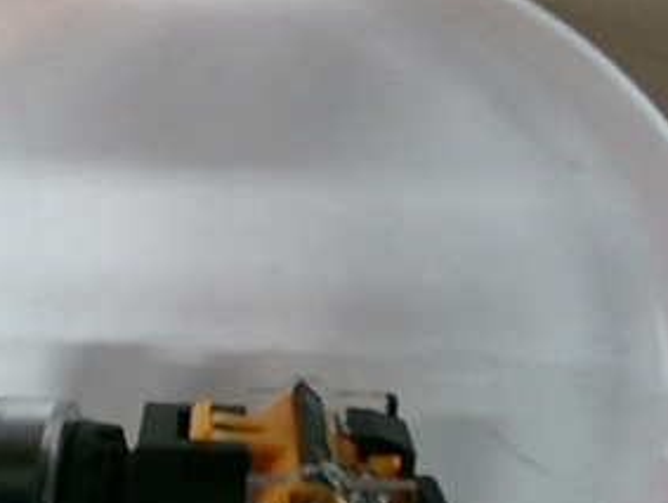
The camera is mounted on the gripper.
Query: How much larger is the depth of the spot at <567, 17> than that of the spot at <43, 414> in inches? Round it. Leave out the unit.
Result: 1
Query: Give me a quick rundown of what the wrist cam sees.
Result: A blurry, pale white or grey surface with a rounded rim fills most of the view, with a bit of brown showing past the rim at the top right. Black and orange mechanical parts, likely the gripper, stick up along the bottom edge next to a dark grey cylindrical part. I don't see any separate loose items on the pale surface.
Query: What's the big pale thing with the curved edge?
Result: Looks like a white plate or shallow dish
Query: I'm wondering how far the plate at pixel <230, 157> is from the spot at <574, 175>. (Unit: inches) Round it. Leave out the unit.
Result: 2
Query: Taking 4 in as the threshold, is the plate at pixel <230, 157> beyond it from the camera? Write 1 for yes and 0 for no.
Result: 1
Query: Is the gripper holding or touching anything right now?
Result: Nothing visible in its grip
